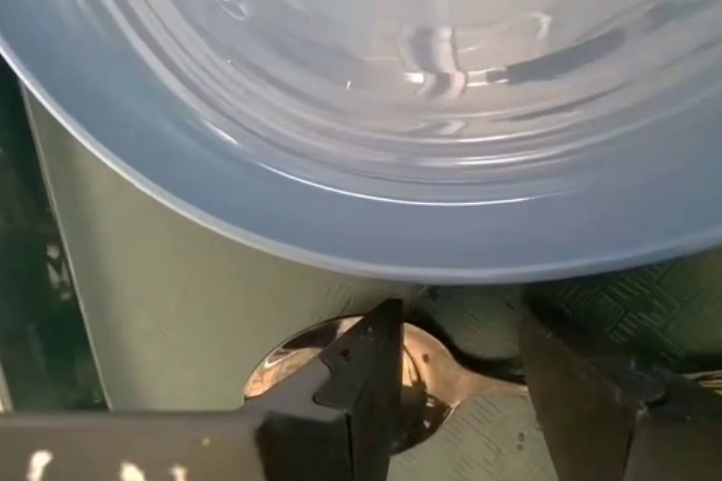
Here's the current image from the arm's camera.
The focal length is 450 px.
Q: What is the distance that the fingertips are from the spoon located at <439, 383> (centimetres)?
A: 2.0
